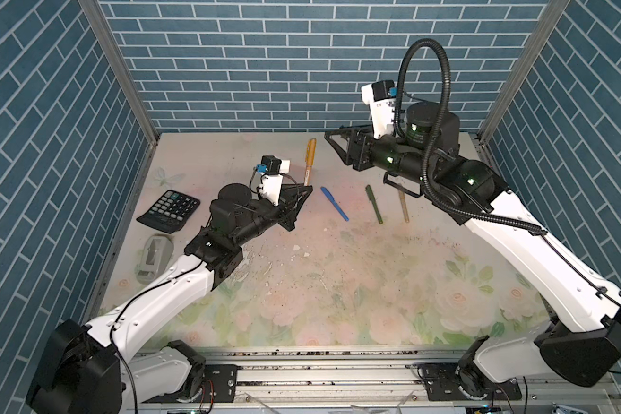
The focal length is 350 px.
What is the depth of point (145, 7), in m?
0.92
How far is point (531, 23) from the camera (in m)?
0.96
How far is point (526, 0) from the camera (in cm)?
91.2
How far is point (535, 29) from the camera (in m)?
0.97
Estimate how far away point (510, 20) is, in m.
0.95
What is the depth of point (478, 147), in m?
1.25
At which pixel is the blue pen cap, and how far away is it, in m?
(326, 193), 1.078 m
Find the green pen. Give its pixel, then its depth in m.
(370, 193), 1.073 m
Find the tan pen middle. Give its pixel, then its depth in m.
(401, 190), 0.550 m
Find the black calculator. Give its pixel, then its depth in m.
(170, 213), 1.007 m
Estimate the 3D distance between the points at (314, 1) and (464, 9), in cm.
40.1
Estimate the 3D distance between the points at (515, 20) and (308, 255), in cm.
85.6
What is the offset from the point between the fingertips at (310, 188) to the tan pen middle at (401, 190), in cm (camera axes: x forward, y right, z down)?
-19.7, 14.1, -0.9
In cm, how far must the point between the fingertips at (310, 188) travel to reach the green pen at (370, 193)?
37.8
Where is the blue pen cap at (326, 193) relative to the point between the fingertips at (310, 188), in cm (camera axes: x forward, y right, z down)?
33.1, 5.4, 3.4
